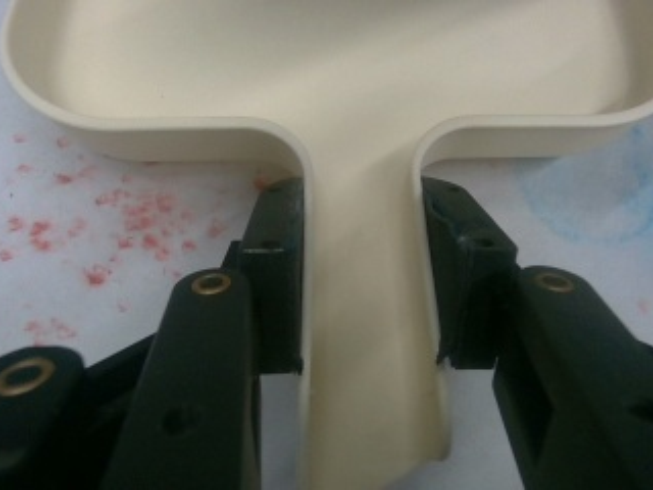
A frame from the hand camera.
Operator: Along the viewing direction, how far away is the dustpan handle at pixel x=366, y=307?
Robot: About 0.096 m
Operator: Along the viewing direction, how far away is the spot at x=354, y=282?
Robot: About 0.097 m
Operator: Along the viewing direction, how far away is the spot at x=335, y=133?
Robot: About 0.110 m
